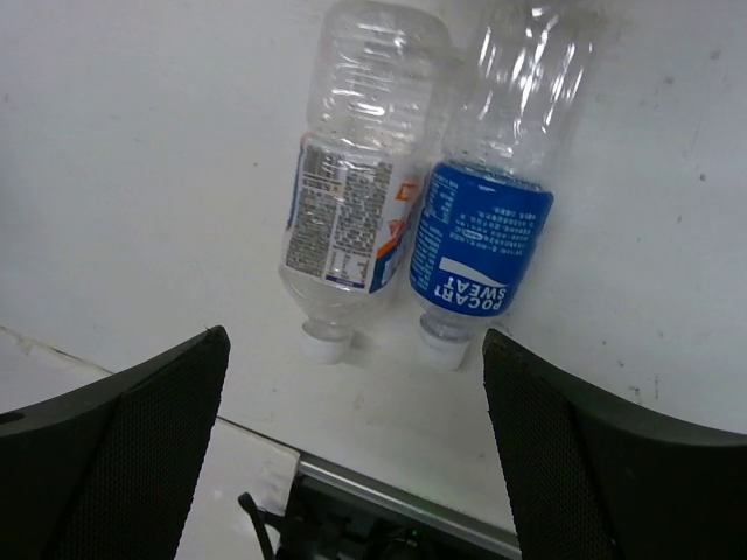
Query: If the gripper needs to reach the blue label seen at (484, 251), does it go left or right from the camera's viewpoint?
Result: right
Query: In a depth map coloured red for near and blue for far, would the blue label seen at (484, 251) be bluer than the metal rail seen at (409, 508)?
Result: no
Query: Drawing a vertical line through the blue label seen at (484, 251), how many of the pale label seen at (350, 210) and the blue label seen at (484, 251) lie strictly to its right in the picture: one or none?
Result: none
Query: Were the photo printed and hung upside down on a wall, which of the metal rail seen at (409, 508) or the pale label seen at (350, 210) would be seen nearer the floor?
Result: the pale label
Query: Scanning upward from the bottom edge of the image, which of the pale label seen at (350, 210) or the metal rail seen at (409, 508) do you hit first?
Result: the metal rail
